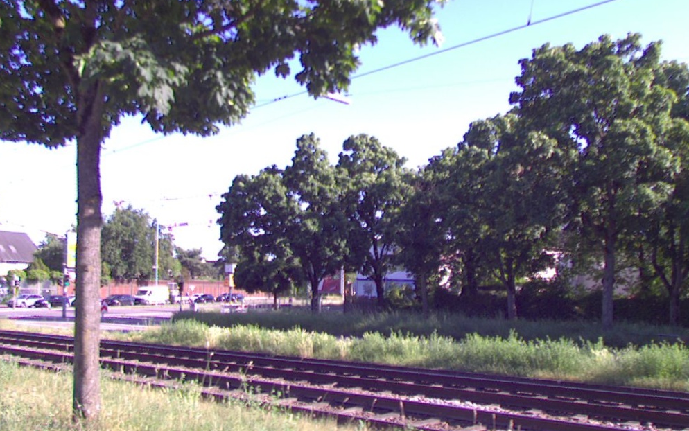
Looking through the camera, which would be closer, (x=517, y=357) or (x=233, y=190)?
(x=517, y=357)

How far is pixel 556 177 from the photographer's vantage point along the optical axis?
3194 cm

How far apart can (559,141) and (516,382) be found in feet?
56.8

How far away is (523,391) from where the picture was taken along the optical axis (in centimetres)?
1144

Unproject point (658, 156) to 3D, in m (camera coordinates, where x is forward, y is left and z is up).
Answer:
(25.89, -11.46, 2.07)

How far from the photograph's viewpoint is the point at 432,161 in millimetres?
51682

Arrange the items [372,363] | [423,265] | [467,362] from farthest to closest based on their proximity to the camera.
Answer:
1. [423,265]
2. [372,363]
3. [467,362]

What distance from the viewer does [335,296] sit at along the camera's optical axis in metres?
69.1

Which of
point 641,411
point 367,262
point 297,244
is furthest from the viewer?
point 367,262

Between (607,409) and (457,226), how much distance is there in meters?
33.4

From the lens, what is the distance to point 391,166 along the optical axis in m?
49.6

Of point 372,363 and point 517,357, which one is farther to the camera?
point 372,363

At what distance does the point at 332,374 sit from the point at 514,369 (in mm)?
3780

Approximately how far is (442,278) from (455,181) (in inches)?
476

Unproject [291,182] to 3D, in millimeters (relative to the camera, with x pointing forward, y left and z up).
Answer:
(46217, 3525, 2057)

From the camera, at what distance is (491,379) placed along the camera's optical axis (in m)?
12.7

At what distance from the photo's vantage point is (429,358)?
1457cm

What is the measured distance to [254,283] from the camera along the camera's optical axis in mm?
57373

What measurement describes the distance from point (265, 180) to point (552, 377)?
33.6 meters

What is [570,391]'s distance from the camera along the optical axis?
35.7 ft

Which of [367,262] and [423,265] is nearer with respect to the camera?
[423,265]

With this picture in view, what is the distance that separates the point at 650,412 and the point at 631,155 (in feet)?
61.9

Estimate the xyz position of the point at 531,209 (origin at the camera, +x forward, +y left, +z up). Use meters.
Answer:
(27.25, -7.30, 0.20)
